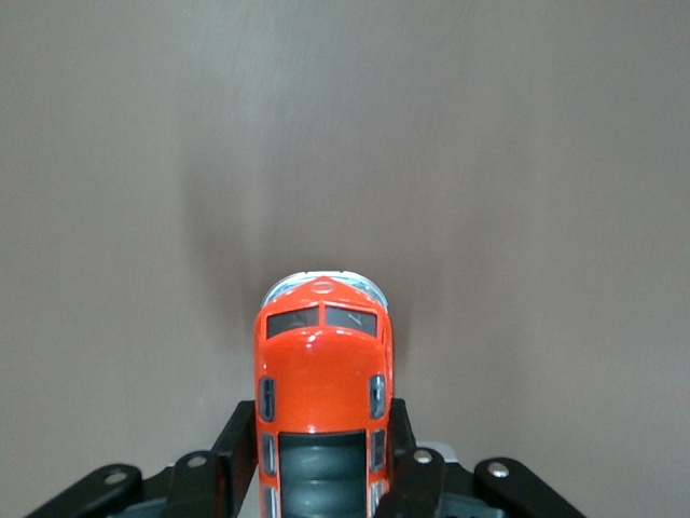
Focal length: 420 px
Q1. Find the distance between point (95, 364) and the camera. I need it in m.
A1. Close to 0.174 meters.

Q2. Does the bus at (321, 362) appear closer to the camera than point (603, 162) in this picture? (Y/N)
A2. Y

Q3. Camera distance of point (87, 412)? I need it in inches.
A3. It's 6.9 inches away.

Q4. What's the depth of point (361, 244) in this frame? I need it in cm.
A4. Estimated at 17.5 centimeters.

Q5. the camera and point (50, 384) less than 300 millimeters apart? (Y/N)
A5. Y

